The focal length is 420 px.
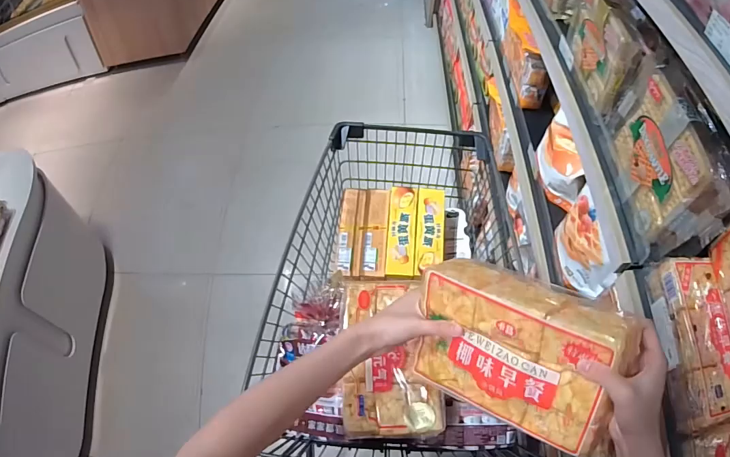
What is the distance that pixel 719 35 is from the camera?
30.4cm

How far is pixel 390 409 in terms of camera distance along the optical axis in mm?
532

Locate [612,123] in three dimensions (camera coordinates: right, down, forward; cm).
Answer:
(40.1, -18.1, 58.9)

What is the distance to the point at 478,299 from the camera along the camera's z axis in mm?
394

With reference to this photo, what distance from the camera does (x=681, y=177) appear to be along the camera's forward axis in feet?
1.372

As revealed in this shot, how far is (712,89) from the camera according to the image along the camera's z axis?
0.303 m

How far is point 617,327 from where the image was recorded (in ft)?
0.993

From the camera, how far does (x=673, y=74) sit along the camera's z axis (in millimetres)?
458

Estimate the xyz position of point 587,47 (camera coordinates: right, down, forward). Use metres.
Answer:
(0.387, -0.338, 0.631)

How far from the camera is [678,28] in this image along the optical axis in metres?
0.353

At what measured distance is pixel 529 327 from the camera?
34.7 cm
